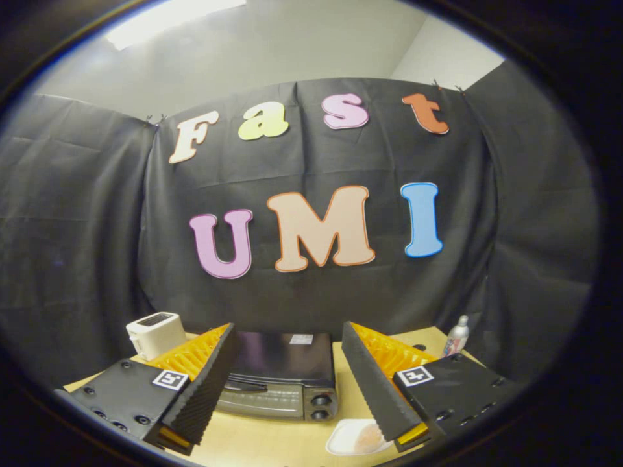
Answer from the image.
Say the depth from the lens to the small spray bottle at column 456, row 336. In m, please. 0.403 m
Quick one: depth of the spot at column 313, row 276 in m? 0.740 m
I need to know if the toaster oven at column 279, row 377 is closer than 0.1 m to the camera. No
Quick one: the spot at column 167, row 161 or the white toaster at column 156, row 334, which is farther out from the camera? The spot at column 167, row 161
